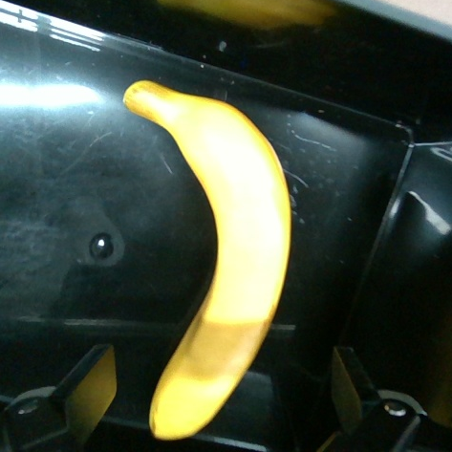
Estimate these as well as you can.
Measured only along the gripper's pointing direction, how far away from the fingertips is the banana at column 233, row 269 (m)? 0.008
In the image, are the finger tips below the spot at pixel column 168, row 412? no
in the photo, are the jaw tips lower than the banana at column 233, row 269 yes
